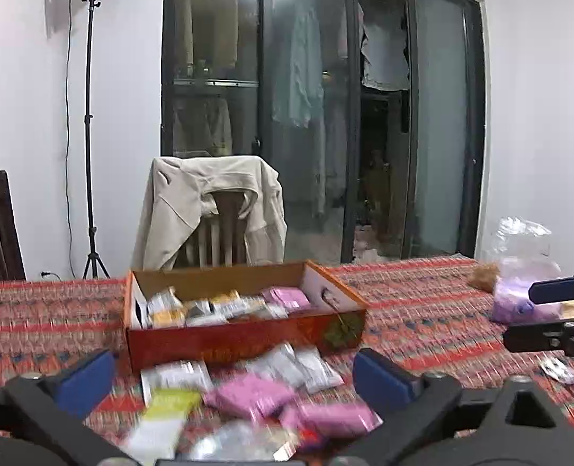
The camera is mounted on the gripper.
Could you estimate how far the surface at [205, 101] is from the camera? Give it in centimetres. 221.0
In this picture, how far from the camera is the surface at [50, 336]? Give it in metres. 0.503
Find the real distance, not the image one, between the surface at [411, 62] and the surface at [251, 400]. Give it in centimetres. 263.4
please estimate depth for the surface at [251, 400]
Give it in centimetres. 38.1
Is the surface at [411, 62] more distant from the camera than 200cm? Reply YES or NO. YES
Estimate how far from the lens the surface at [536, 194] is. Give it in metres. 2.486
